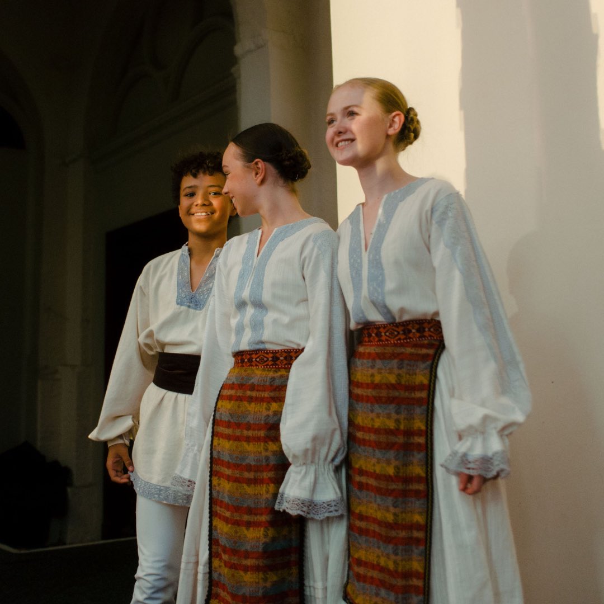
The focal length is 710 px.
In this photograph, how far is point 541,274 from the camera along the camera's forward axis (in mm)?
2020

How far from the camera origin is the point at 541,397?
202cm

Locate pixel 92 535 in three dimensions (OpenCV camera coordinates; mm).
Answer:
(-1652, 1841, 5590)

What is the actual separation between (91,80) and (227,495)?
15.9 feet

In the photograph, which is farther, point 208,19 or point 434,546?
point 208,19

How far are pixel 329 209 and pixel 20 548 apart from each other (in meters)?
3.75

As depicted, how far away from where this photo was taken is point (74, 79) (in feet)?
19.8

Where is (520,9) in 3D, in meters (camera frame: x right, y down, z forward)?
(0.65, -0.88, 2.12)

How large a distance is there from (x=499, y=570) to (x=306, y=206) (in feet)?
5.84

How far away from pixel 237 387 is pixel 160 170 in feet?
12.7

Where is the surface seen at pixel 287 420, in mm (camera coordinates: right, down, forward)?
(-36, 298, 1785)

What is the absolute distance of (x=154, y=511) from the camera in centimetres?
233

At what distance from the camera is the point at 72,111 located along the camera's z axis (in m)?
6.05

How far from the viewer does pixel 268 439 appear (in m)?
1.87

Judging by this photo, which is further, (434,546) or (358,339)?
(358,339)

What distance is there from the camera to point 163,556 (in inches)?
90.7

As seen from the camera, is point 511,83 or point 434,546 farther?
point 511,83

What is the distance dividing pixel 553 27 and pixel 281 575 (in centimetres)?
169

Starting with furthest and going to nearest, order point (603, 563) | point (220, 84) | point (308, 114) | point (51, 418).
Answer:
point (51, 418) > point (220, 84) > point (308, 114) > point (603, 563)

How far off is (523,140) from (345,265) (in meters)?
0.68

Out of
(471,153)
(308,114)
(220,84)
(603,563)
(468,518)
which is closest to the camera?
(468,518)

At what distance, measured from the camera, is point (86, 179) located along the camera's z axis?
6.06 meters

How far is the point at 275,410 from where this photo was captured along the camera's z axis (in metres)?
1.88
